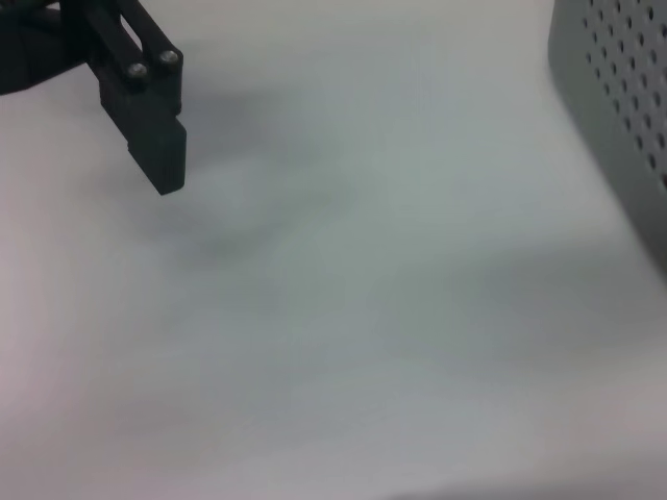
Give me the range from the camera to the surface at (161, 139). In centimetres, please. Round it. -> Close to 18 centimetres.
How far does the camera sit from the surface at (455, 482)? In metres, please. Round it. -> 0.21 metres, roughly.
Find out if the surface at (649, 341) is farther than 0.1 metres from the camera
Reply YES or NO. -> YES
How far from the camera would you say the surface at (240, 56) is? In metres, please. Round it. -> Maybe 0.36 metres.
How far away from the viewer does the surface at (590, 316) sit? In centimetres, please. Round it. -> It's about 25 centimetres away.
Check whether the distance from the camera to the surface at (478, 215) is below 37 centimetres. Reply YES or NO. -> YES
